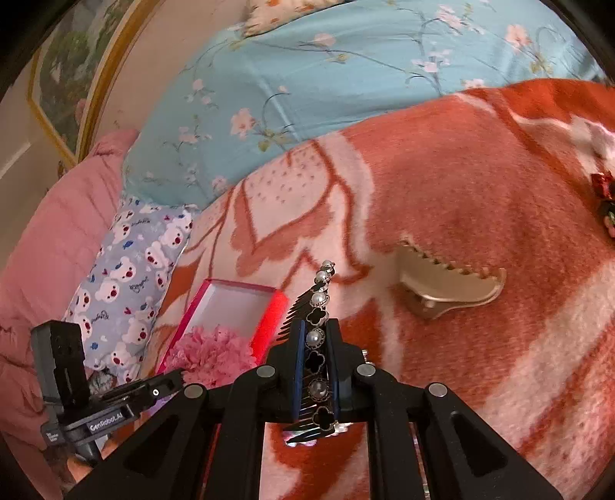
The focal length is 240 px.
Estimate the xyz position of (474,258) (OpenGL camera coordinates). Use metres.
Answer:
(0.148, 0.006, -0.181)

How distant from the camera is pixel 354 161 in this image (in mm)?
339

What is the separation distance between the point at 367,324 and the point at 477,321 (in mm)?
111

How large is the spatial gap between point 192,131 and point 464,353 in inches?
23.12

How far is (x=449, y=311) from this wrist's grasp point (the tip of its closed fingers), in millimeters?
124

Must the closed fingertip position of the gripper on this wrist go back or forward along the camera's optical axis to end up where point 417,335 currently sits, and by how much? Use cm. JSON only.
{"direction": "forward", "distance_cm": 5.6}

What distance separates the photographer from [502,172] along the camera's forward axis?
18.5 cm

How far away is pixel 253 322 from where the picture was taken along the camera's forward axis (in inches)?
12.13

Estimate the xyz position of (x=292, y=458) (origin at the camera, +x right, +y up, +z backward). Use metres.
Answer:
(-0.019, -0.189, -0.175)

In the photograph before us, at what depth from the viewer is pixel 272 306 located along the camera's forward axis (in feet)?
0.885

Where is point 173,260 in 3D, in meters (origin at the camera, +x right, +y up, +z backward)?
(-0.387, 0.013, -0.581)

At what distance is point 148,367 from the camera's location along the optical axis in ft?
1.352

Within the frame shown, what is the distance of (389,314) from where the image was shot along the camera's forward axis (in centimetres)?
22.2

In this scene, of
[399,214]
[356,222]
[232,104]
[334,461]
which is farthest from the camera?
[232,104]

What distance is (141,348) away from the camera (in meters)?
0.455

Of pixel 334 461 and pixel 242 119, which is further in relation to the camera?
pixel 242 119

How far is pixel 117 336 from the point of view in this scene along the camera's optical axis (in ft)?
1.336

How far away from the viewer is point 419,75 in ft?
0.869

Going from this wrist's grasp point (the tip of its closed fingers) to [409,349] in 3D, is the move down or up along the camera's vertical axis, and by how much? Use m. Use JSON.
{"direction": "down", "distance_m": 0.036}

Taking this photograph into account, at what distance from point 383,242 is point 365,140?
169 mm

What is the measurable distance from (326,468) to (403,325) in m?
0.152

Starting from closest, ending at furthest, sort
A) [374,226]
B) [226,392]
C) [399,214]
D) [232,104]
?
[226,392]
[399,214]
[374,226]
[232,104]

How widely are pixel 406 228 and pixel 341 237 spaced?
3.66 inches

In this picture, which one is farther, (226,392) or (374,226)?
(374,226)

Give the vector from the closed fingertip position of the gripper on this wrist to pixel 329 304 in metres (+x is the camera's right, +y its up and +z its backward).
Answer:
(0.019, -0.010, -0.146)

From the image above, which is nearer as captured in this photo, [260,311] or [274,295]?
[274,295]

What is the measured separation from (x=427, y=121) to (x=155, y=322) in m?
0.721
